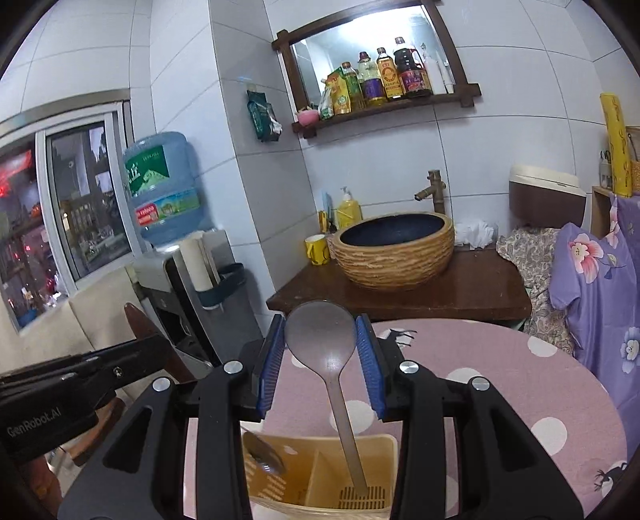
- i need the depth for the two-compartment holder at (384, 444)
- About 0.156 m.
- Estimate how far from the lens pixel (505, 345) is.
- About 0.347 m.
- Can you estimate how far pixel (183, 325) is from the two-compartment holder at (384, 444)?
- About 0.837 m.
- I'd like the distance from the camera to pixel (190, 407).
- About 0.061 m.
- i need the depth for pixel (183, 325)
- About 0.776 m.
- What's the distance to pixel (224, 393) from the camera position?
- About 0.064 m.
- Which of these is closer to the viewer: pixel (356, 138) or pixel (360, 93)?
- Pixel (360, 93).
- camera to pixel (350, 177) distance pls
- About 0.974 m.
